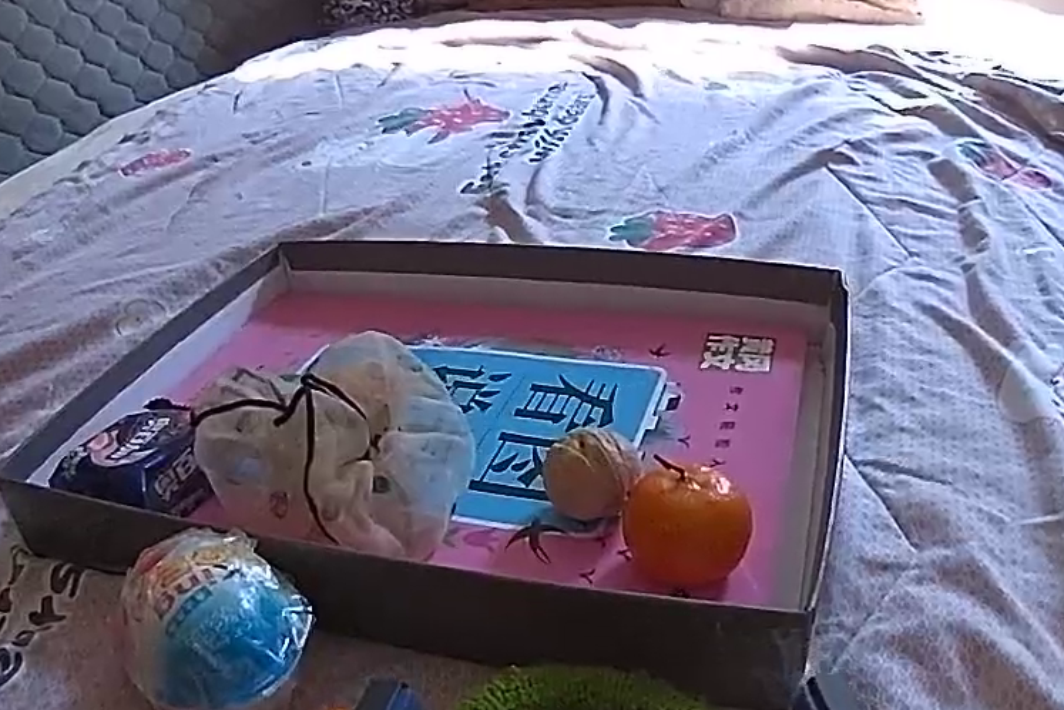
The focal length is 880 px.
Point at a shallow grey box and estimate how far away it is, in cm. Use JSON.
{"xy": [721, 649], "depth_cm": 22.2}
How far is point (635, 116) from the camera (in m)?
0.659
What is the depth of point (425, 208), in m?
0.536
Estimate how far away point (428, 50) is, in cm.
88.0
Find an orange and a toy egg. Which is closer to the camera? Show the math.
Orange: pixel (690, 521), depth: about 24.9 cm
Toy egg: pixel (214, 623), depth: about 19.7 cm
Depths: 19.7 < 24.9
Closer to the camera: toy egg
